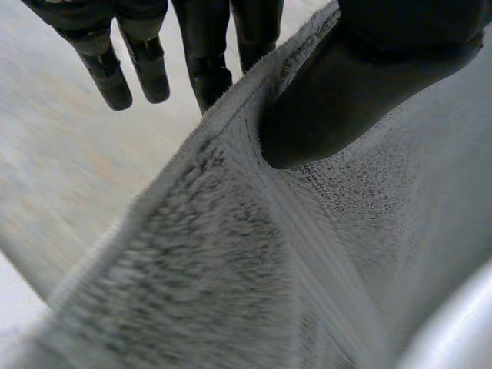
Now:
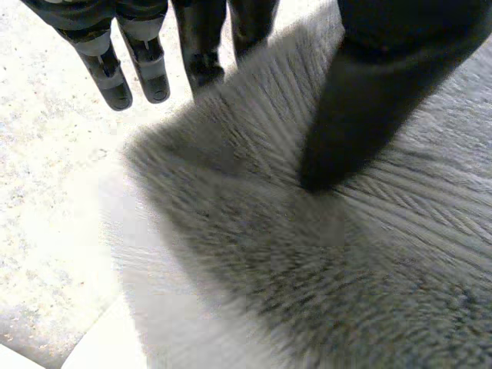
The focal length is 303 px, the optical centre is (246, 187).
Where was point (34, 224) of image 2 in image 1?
out of view
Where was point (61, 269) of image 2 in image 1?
out of view
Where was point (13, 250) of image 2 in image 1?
out of view
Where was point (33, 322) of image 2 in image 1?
out of view
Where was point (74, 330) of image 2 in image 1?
out of view
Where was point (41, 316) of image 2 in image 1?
out of view
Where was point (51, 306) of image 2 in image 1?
out of view
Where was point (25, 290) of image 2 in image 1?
out of view
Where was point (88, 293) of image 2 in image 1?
out of view
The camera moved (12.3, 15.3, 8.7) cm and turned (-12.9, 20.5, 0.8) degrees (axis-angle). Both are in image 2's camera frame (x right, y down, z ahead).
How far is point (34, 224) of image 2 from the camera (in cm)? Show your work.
Match in image 1: out of view, so can't triangulate
Estimated depth ~ 43.7 cm
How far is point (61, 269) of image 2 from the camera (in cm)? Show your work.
Match in image 1: out of view, so can't triangulate
Estimated depth ~ 45.2 cm
